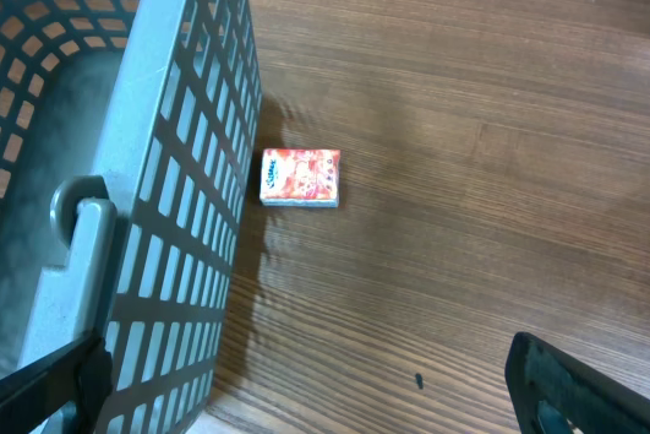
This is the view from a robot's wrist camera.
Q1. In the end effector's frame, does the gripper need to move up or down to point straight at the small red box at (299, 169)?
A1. down

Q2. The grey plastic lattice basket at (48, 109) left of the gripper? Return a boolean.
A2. true

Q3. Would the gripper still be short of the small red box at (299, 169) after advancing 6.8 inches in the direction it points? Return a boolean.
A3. true

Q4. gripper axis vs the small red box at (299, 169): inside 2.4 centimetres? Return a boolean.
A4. false

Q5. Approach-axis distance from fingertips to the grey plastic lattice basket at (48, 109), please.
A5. approx. 339 millimetres

